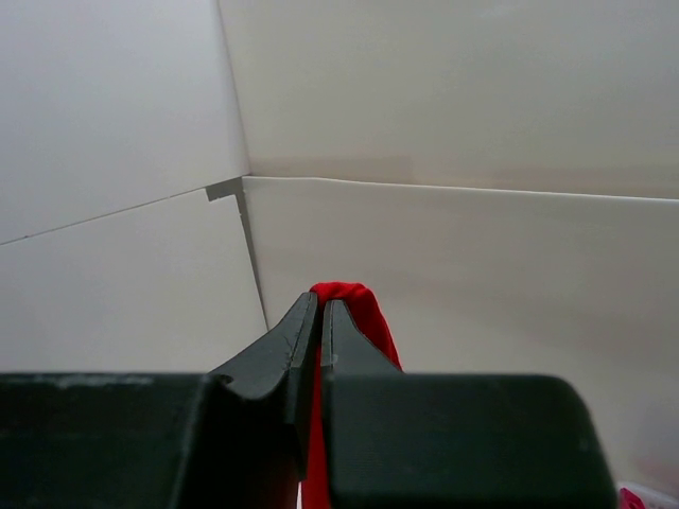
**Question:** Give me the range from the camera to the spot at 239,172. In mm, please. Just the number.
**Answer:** 1092

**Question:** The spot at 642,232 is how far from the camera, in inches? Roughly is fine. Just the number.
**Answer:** 21

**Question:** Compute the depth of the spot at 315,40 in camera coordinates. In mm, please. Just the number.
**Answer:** 833

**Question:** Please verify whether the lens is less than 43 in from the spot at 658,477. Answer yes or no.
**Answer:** Yes

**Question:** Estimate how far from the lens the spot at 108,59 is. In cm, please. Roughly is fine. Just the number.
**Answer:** 83

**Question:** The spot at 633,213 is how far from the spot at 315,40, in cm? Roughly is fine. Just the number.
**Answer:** 65

